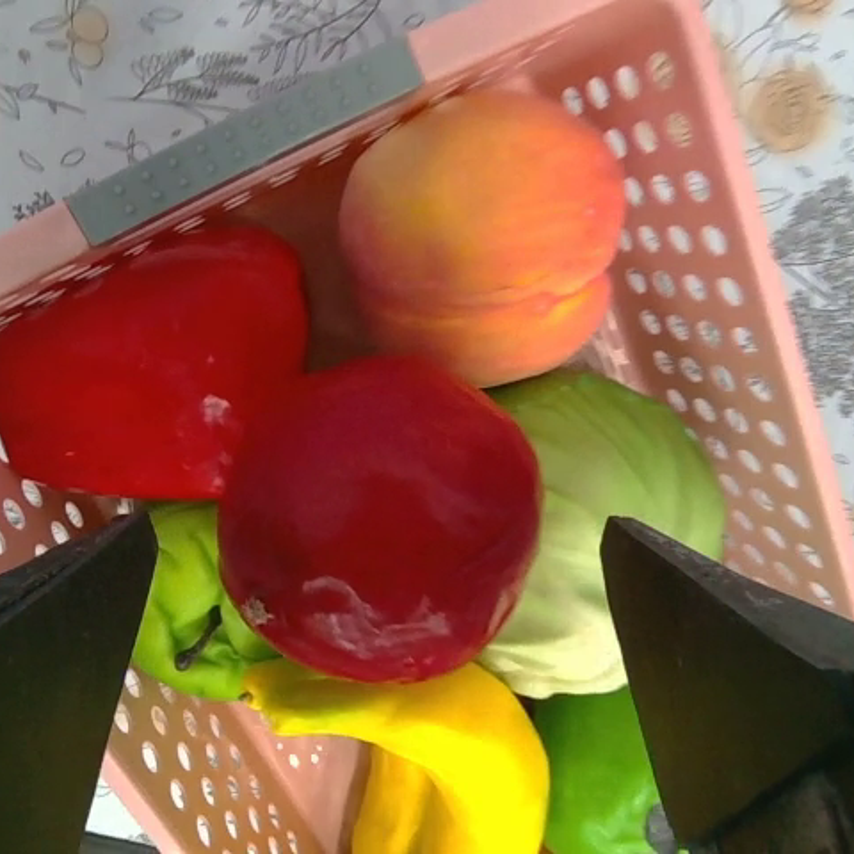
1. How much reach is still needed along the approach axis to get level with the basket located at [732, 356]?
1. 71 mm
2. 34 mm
1
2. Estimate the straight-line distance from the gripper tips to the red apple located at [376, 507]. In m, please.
0.012 m
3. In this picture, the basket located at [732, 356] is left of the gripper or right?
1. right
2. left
1
